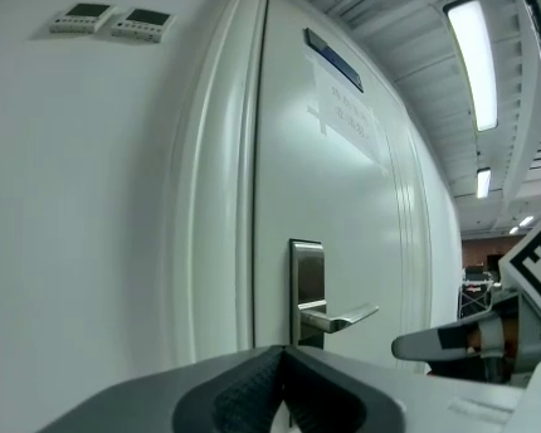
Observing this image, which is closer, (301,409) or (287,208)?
(301,409)

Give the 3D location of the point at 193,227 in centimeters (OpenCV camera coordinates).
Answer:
(-8.1, 0.9, 19.4)

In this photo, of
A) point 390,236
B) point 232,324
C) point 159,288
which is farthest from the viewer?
point 390,236

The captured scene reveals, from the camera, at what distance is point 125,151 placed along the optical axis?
183 millimetres

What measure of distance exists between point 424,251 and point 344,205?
2.122 ft

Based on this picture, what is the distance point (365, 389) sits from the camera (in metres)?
0.046

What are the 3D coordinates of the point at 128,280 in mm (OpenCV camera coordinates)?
(-141, 56, 157)

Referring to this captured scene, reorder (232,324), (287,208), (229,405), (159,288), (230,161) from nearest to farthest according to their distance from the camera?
(229,405)
(159,288)
(232,324)
(230,161)
(287,208)

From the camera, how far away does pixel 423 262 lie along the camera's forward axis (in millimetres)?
668

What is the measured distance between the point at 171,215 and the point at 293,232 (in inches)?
6.64

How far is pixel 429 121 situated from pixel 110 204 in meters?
2.261

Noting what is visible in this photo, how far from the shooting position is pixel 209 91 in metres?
0.233

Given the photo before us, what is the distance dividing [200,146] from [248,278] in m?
0.169

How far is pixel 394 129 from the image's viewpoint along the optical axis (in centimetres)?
72.3

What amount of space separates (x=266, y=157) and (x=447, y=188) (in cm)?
265.0

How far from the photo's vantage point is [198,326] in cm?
17.1

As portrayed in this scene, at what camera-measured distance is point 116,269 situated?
153 millimetres

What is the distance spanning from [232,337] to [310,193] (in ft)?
0.823

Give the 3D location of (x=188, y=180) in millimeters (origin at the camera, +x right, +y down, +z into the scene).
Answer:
(-83, -38, 191)

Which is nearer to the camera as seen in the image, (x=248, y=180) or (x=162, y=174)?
(x=162, y=174)

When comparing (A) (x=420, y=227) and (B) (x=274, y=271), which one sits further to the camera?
(A) (x=420, y=227)

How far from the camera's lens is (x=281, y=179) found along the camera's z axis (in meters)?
0.293

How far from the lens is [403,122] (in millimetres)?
860
